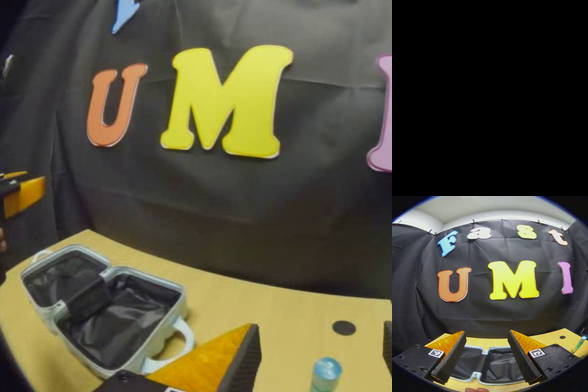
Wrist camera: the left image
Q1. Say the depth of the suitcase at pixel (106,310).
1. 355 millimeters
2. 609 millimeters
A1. 2

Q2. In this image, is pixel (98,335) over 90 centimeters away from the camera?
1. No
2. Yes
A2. 1

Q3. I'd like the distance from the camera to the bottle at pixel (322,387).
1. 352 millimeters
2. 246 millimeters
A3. 2

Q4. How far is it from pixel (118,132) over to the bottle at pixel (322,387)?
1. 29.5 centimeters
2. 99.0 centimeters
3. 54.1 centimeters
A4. 2

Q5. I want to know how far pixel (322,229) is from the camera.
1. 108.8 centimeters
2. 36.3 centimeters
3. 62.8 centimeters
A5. 3

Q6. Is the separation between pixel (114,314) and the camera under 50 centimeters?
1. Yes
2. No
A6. 2

